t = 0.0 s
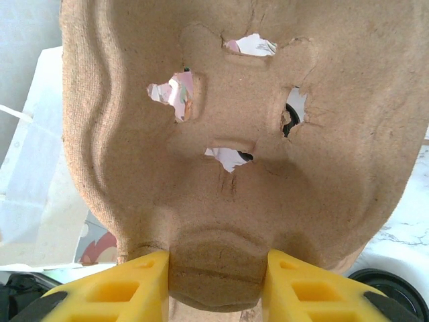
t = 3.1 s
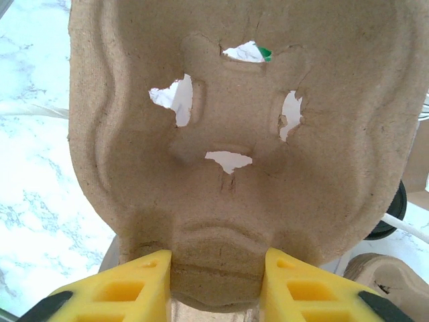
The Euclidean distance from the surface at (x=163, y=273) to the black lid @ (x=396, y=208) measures 29 cm.
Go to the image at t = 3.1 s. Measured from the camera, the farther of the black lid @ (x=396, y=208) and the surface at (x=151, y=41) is the black lid @ (x=396, y=208).
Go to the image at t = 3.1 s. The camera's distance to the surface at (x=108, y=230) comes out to 39 cm.
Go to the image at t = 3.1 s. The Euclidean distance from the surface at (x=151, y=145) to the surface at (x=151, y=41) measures 4 cm.
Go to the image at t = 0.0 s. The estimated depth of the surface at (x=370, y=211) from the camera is 9 cm.
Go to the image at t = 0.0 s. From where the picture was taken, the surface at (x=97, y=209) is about 9 cm away.
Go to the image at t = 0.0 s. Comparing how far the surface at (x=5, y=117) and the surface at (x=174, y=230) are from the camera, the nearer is the surface at (x=174, y=230).
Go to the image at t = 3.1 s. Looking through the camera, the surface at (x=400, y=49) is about 7 cm away.
